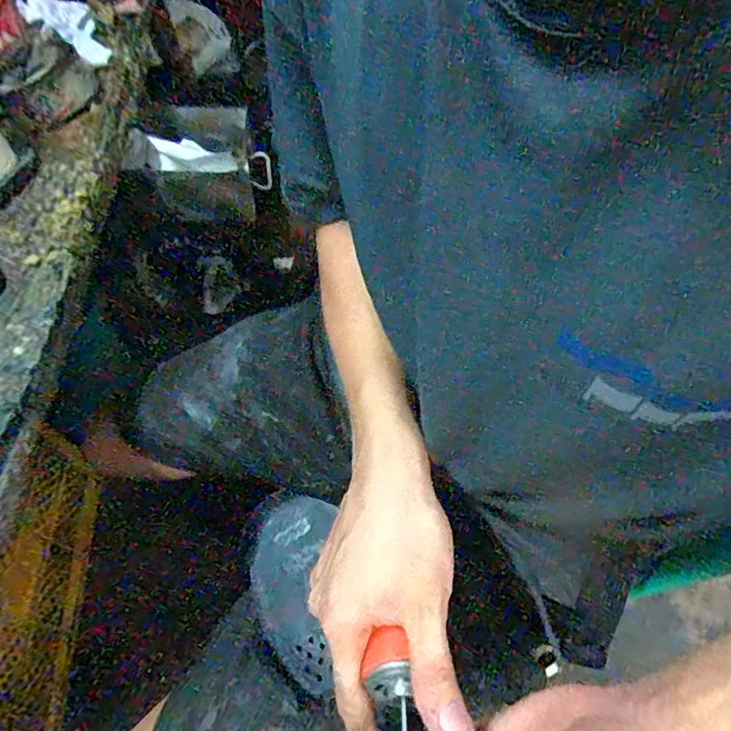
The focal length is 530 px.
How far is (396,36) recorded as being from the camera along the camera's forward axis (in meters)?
0.27

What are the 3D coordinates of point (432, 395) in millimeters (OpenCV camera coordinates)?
(43, 19, 337)

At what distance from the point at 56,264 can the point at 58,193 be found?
0.10 meters

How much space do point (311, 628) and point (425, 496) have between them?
159 mm

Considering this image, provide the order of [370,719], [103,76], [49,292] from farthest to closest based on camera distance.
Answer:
[103,76] > [49,292] > [370,719]

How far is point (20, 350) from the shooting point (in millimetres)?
443

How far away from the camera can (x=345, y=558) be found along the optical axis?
0.997 feet

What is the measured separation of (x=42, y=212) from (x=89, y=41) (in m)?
0.27

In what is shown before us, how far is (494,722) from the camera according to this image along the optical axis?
28.2cm

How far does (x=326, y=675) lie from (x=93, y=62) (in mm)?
702

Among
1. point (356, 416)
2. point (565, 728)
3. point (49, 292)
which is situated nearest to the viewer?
point (565, 728)

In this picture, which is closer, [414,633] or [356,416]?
[414,633]

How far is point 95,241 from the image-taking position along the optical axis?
536 millimetres

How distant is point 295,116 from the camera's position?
30.43 inches

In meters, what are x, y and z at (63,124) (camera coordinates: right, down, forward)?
(-0.332, -0.266, 0.586)

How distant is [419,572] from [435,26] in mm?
287

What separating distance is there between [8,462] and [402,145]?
0.36 meters

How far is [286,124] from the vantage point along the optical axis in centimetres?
76.8

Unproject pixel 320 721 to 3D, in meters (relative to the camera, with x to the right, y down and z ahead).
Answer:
(-0.030, 0.240, 0.365)

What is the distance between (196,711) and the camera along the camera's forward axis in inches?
14.75

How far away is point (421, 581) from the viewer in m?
0.29

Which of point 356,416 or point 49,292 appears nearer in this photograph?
point 356,416

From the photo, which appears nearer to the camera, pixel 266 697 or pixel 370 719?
pixel 370 719
